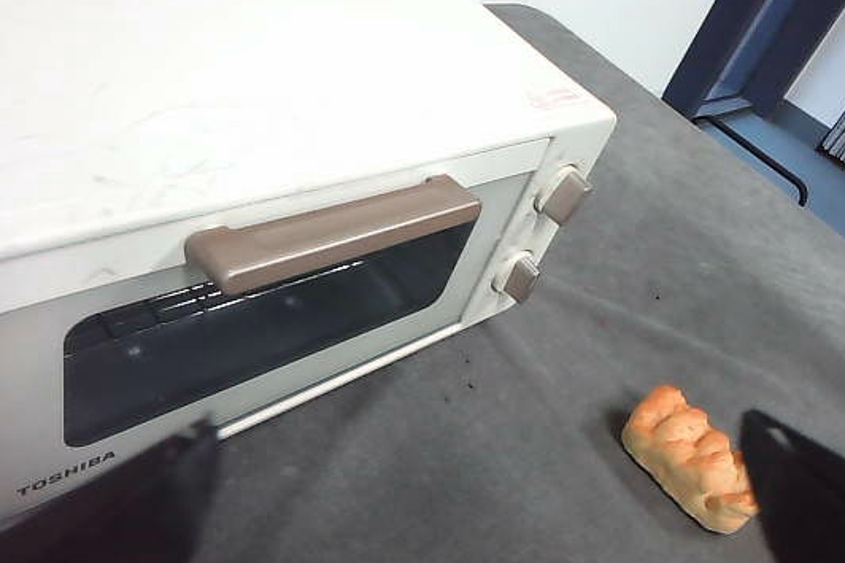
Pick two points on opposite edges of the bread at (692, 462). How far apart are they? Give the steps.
Real size ≈ 5.8 cm
Edges: (664, 491), (722, 433)
Size in pixels = √((722 - 664)² + (491 - 433)²) = 82 px
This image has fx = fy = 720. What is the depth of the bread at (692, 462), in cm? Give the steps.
Depth = focal length · real size / size in pixels = 720 · 5.8 / 82 = 50.9 cm
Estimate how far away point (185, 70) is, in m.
0.316
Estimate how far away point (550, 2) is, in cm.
120.1
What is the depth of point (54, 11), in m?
0.313
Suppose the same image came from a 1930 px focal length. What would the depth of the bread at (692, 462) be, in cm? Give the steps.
Depth = focal length · real size / size in pixels = 1930 · 5.8 / 82 = 136.5 cm
